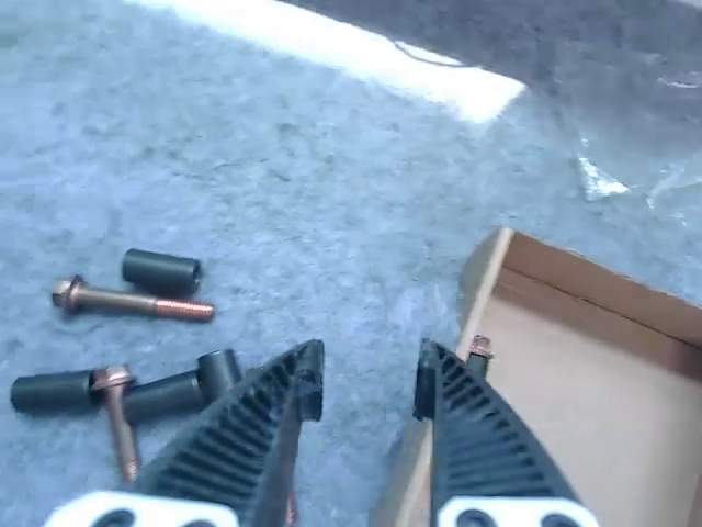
(1) From where this photo was taken, how far away is the cardboard box @ (614, 361)? [centimetres] Just the number.
Solution: 26.1
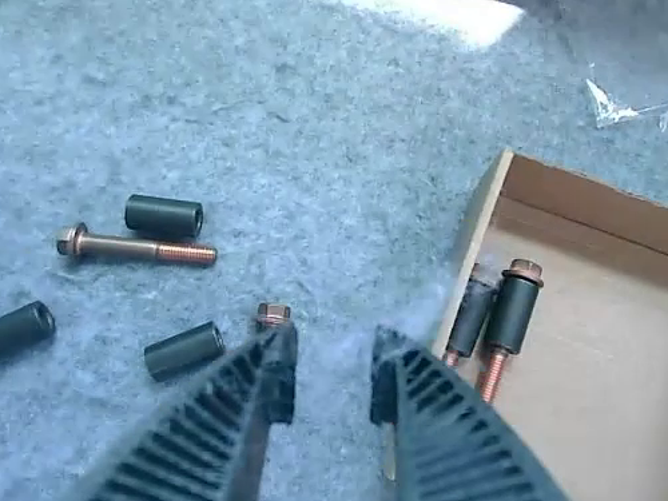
(2) From where this photo was taken, how far away is point (14, 76)? [centimetres] Just the number.
Solution: 32.7
